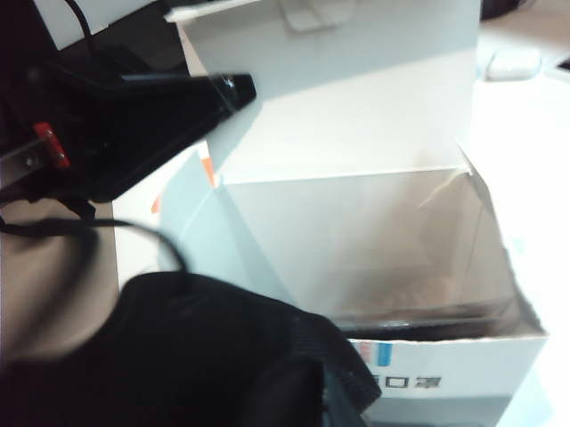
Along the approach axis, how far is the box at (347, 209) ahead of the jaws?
123 mm
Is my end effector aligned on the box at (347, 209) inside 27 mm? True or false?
false
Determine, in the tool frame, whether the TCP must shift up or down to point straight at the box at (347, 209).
down
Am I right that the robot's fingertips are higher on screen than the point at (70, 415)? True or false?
true
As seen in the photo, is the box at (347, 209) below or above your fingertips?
above
